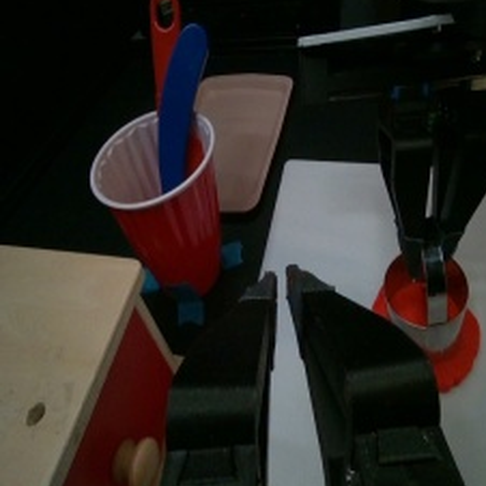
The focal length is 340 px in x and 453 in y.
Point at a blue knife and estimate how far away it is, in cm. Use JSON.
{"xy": [186, 93], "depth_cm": 26.4}
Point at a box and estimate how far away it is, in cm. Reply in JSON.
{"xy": [65, 362], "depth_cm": 16.5}
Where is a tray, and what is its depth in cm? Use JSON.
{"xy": [254, 121], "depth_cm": 43.5}
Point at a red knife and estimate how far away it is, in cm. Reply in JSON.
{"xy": [160, 18], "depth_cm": 26.8}
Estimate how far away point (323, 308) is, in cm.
10.3
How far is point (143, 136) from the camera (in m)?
0.28
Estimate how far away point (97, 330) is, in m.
0.17
